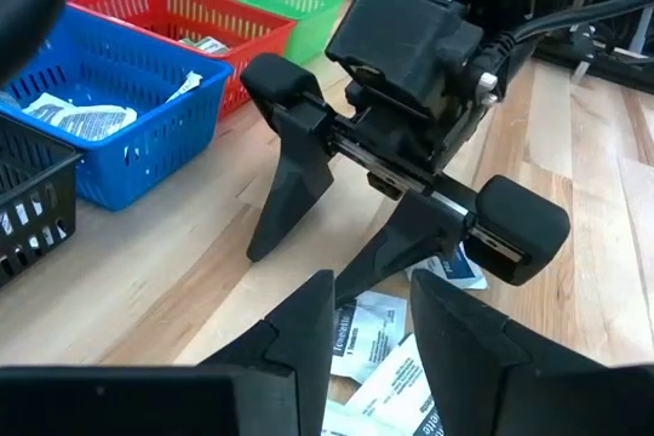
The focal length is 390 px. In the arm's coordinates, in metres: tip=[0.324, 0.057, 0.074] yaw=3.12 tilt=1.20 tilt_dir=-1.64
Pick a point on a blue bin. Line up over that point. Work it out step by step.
Blue bin: at (103, 64)
Going straight down, the gripper lands at: (338, 415)
Error right in the picture ≈ -0.182 m
Error up in the picture ≈ 0.221 m
Picture right, in the arm's axes = (cos(yaw), sin(yaw)) = (cos(3.12), sin(3.12)) = (-1.000, 0.022)
Picture up, in the arm's axes = (-sin(yaw), cos(yaw)) = (-0.022, -1.000)
Move = error right · picture right + error up · picture up = -0.182 · (-1.000, 0.022) + 0.221 · (-0.022, -1.000) = (0.177, -0.225) m
Goal = tip + move = (0.324, 0.057) + (0.177, -0.225) = (0.501, -0.168) m
Distance to move = √(0.177² + (-0.225)²) = 0.286 m
Already lined up (within 0.02 m)? 0.286 ≥ 0.02, so no
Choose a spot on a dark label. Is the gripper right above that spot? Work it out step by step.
Dark label: at (345, 313)
Going straight down, the gripper lands at: (338, 415)
Error right in the picture ≈ 0.003 m
Error up in the picture ≈ 0.051 m
Picture right, in the arm's axes = (cos(yaw), sin(yaw)) = (cos(3.12), sin(3.12)) = (-1.000, 0.022)
Picture up, in the arm's axes = (-sin(yaw), cos(yaw)) = (-0.022, -1.000)
Move = error right · picture right + error up · picture up = 0.003 · (-1.000, 0.022) + 0.051 · (-0.022, -1.000) = (-0.004, -0.051) m
Goal = tip + move = (0.324, 0.057) + (-0.004, -0.051) = (0.320, 0.006) m
Distance to move = √((-0.004)² + (-0.051)²) = 0.051 m
Lined up (within 0.02 m)? 0.051 ≥ 0.02, so no
